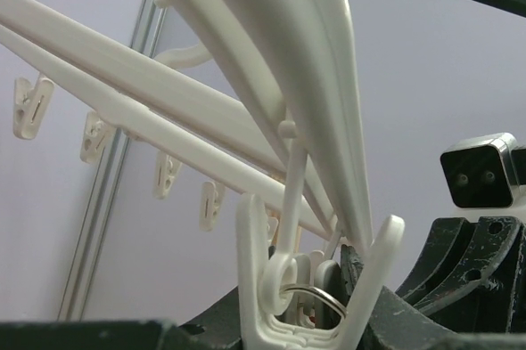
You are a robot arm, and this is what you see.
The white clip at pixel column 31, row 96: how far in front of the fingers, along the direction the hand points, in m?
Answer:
0.135
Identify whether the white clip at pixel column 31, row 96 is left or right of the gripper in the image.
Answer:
left
